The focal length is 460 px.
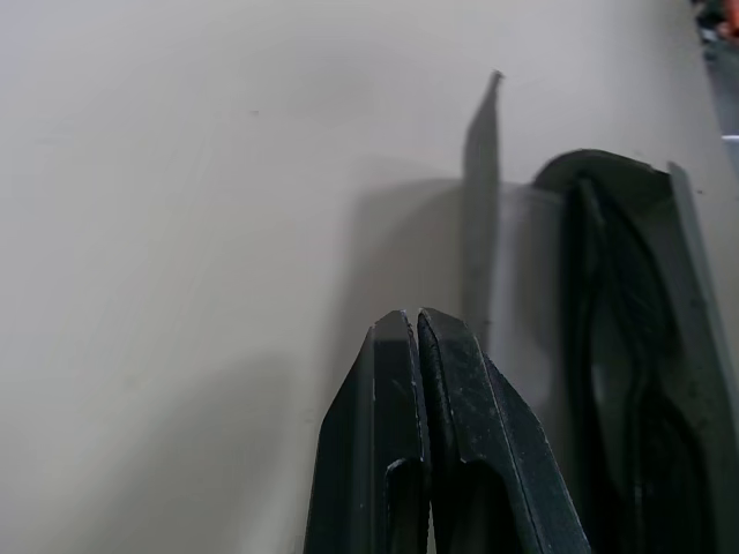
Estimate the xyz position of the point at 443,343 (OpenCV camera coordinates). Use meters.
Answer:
(0.012, 0.011, 0.074)

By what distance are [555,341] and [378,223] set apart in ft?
0.241

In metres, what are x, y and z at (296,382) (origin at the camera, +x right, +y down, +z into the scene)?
(-0.022, 0.031, 0.132)

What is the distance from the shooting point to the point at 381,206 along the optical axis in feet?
0.549

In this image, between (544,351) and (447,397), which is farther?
(544,351)

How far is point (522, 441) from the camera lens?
0.061 m

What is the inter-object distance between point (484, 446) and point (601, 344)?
10.2 centimetres

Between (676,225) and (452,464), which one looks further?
(676,225)

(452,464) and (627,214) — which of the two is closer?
(452,464)

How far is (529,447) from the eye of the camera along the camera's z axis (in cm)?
6.1

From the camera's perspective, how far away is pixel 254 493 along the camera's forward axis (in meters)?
0.117

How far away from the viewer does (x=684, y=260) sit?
0.451ft

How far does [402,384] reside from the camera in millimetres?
67

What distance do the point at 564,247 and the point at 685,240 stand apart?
39 mm

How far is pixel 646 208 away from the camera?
0.150 m

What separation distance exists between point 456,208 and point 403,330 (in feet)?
0.343

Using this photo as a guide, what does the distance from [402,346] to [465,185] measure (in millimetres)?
119

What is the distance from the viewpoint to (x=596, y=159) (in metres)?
0.155

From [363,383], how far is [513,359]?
9.4 centimetres

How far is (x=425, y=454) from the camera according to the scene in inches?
2.32

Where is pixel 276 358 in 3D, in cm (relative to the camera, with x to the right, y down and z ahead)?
(-2.8, 2.4, 13.4)
